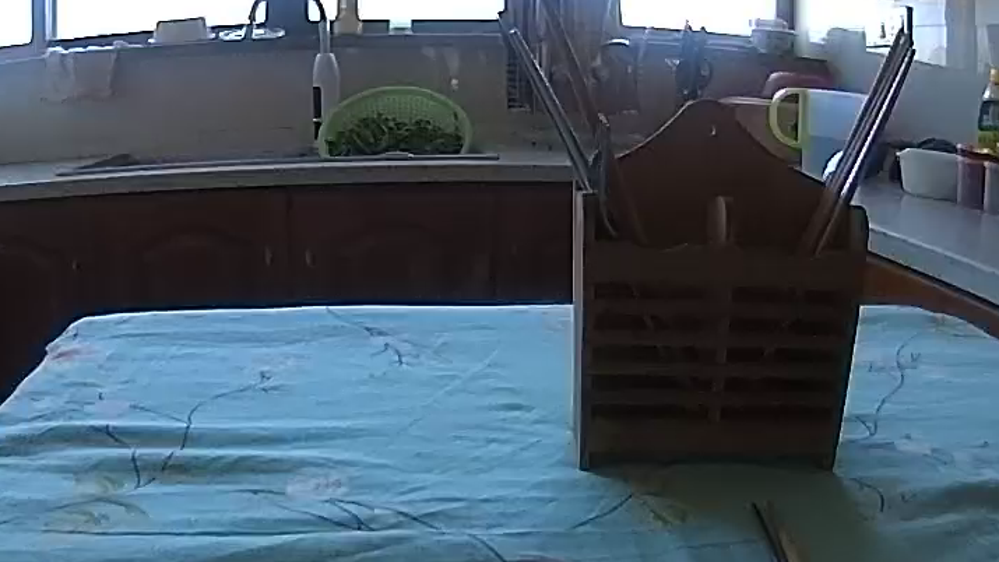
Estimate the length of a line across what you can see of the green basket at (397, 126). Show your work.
True size ≈ 30.3 cm
Edges: (324, 122), (468, 120)
Size in pixels = √((468 - 324)² + (122 - 120)²) = 144 px
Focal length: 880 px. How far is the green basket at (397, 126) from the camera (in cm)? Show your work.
Distance from the camera = focal length · true size / size in pixels = 880 · 30.3 / 144 = 185.2 cm
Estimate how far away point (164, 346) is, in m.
0.671
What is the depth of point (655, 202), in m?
0.471
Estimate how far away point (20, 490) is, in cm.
43.2
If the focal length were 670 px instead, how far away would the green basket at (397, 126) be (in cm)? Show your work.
Distance from the camera = focal length · true size / size in pixels = 670 · 30.3 / 144 = 141.0 cm
